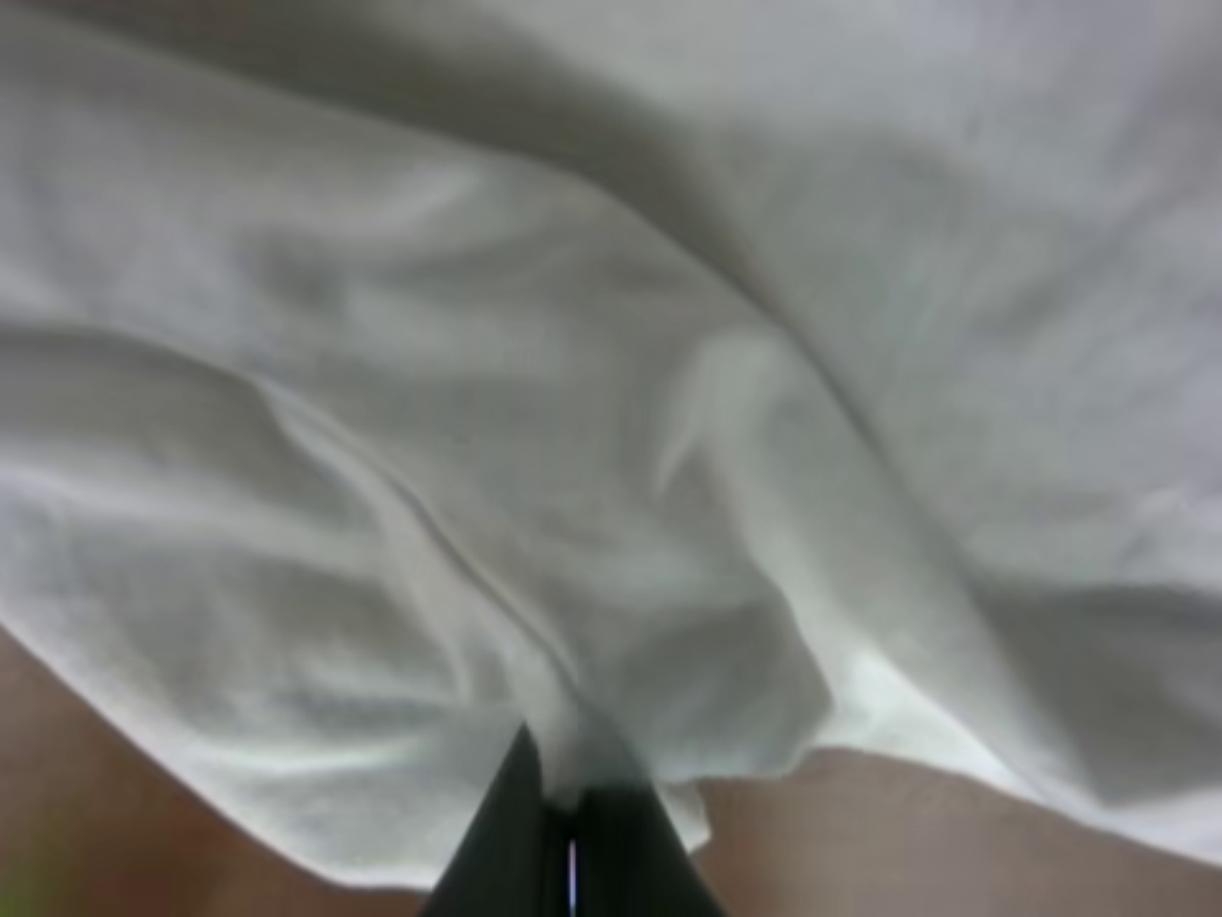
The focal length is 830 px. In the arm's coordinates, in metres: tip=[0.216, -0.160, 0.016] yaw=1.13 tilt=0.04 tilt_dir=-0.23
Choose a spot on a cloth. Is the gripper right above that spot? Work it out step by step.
Cloth: pixel (711, 383)
Where the gripper would land: (572, 655)
Error right in the picture ≈ 0.016 m
Error up in the picture ≈ 0.035 m
Picture right, in the arm's axes = (cos(yaw), sin(yaw)) = (cos(1.13), sin(1.13)) = (0.427, 0.904)
Picture up, in the arm's axes = (-sin(yaw), cos(yaw)) = (-0.904, 0.427)
Move = error right × picture right + error up × picture up = 0.016 × (0.427, 0.904) + 0.035 × (-0.904, 0.427) = (-0.025, 0.029) m
Target = tip + move = (0.216, -0.160) + (-0.025, 0.029) = (0.191, -0.131) m
Length of the move = √((-0.025)² + 0.029²) = 0.038 m
Lined up (within 0.02 m)? 0.038 ≥ 0.02, so no
